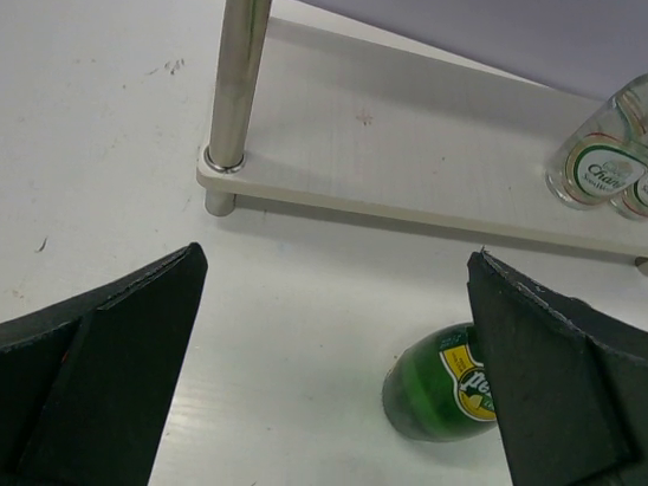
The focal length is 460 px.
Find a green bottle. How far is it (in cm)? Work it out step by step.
Position in the image: (438, 396)
Endpoints: (422, 341), (447, 441)
Span in the image = sqrt((447 - 422)**2 + (441 - 341)**2) = 103 px
Physical span ~ 6.1 cm
Depth = focal length * physical span / span in the image = 460 * 6.1 / 103 = 27.2 cm
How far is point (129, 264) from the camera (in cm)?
34.6
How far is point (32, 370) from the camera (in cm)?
7.2
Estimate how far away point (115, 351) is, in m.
0.096
